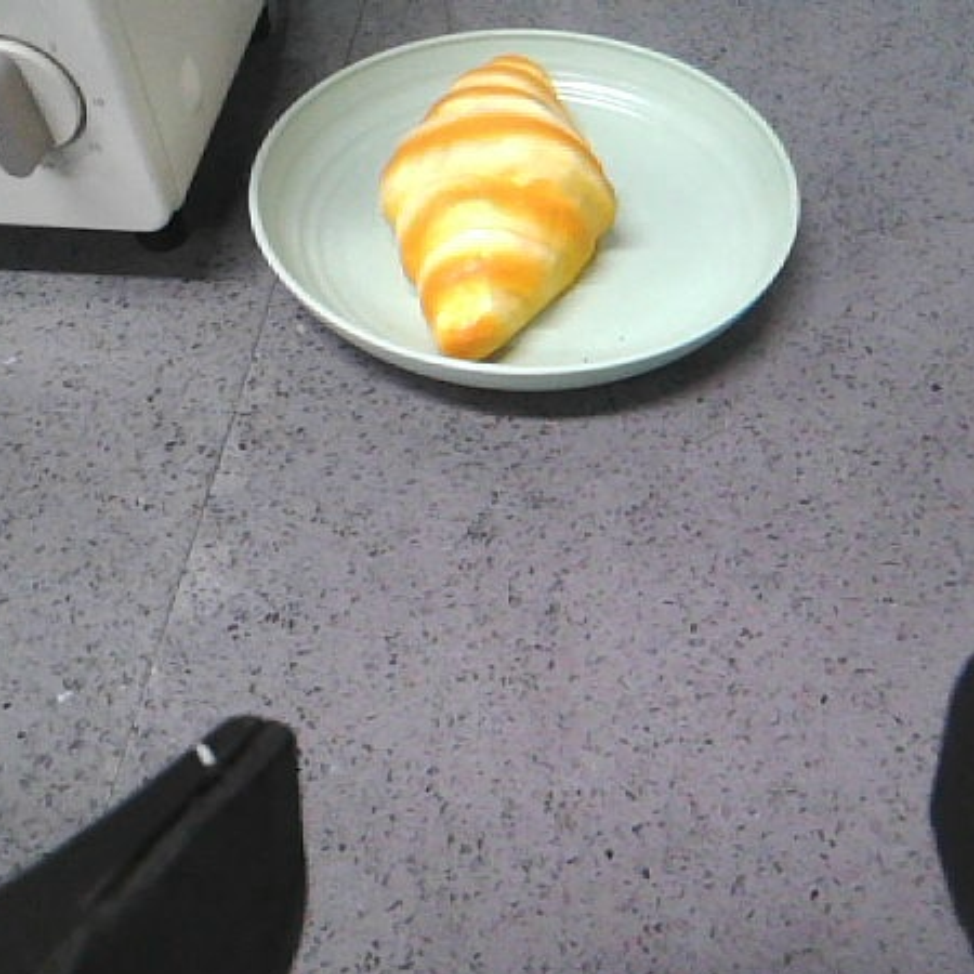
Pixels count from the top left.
To point directly at the bread, which way does the arm need to shift in the wrist camera view, upward or downward? Answer in JSON.
Answer:
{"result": "up"}
12 centimetres forward along the gripper axis — would that still leave it short of the bread? Answer in JSON.
Answer:
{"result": true}
lateral delta fingertips to the bread
In cm, please. Answer in JSON. Use signs: + is right.
Answer:
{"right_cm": -3.6}
Sideways, where's the plate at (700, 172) compared to the fingertips? In cm, please. Answer in JSON. Count right as positive.
Answer:
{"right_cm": 3.8}
What's the camera depth reading for the plate? In cm, please. Answer in JSON.
Answer:
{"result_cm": 42.3}
